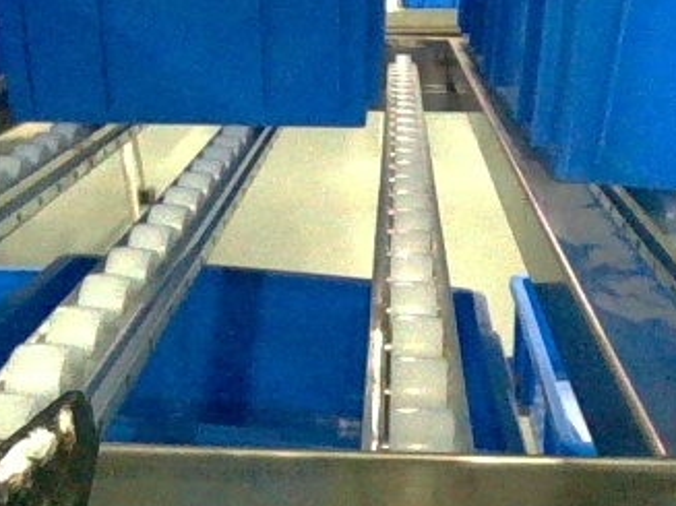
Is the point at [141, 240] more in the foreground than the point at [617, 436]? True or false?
false
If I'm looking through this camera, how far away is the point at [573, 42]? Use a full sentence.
The camera depth at the point at [573, 42] is 0.44 m.
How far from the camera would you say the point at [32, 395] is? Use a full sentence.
The image puts the point at [32, 395] at a depth of 0.32 m.
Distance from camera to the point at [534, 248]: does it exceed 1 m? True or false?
false
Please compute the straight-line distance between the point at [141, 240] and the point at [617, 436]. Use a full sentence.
As the crow flies, the point at [141, 240] to the point at [617, 436] is 0.28 m.
